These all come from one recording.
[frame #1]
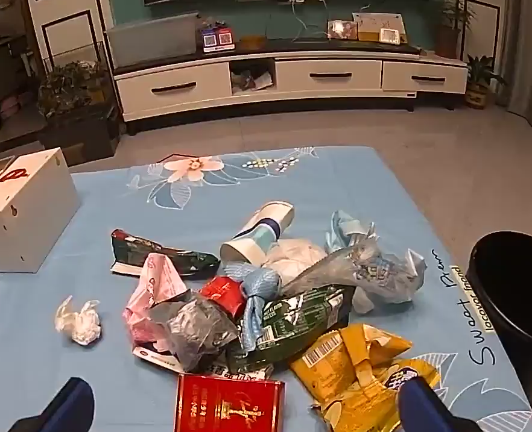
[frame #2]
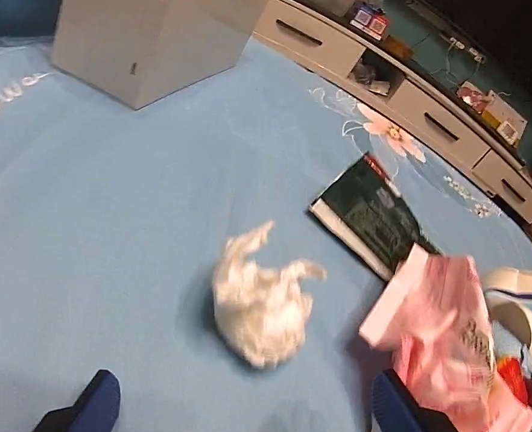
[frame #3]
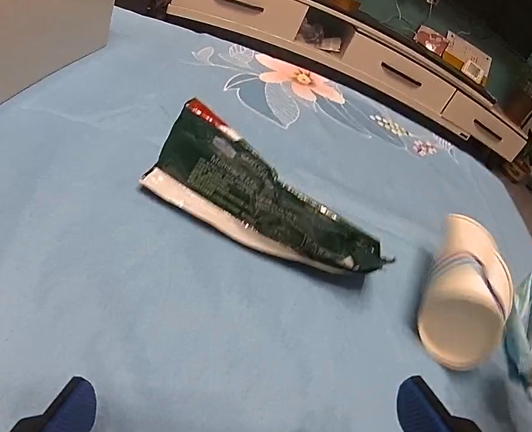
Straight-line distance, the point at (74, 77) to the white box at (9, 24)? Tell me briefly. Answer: Roughly 8.7 cm in a straight line.
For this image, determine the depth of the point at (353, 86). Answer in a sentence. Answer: It's 177.9 cm away.
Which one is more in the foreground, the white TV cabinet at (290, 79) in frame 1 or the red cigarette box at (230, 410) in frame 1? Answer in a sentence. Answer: It looks like the red cigarette box is nearer.
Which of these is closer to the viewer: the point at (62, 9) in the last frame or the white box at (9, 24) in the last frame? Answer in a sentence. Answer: The white box at (9, 24) in the last frame sits closer.
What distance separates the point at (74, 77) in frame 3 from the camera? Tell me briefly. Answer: Somewhere near 26.9 cm.
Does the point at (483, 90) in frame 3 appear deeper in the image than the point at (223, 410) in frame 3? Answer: yes
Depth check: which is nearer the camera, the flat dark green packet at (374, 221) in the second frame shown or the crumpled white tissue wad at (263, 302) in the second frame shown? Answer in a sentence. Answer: The crumpled white tissue wad sits closer.
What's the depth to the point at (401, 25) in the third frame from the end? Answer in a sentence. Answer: The point at (401, 25) in the third frame from the end sits about 201.4 cm away.
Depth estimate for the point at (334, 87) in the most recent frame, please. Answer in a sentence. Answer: The camera is 43.3 cm from the point at (334, 87) in the most recent frame.
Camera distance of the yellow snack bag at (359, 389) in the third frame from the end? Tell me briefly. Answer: Around 25.2 cm.
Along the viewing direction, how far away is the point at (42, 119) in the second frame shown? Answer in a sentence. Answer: The point at (42, 119) in the second frame shown sits about 19.9 cm away.
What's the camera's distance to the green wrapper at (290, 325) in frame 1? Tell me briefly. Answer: Estimated at 32.3 cm.
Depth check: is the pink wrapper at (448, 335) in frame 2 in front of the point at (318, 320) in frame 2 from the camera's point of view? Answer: yes
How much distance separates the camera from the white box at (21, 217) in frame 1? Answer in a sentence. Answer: It's roughly 44.7 cm from the lens.
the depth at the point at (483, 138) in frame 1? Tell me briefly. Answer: Approximately 181.6 cm.
